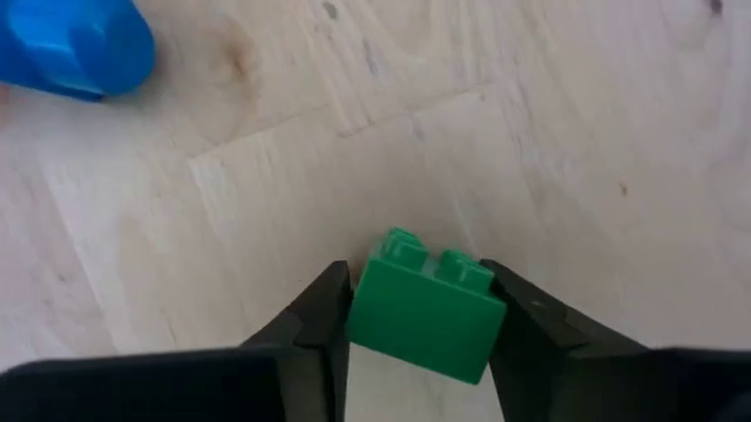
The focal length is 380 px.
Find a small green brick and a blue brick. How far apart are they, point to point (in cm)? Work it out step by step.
Small green brick: at (424, 307), depth: about 7.5 cm
Blue brick: at (72, 49), depth: about 8.5 cm
Gap in the image plane: about 9.6 cm
Depth gap = 8.5 - 7.5 = 1.0 cm
Straight-line distance = sqrt(gap in the image plane^2 + depth gap^2) = sqrt(9.6^2 + 1.0^2) = 9.7 cm
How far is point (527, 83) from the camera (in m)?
0.100
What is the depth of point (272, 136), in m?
0.110
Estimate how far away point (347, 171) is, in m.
0.109
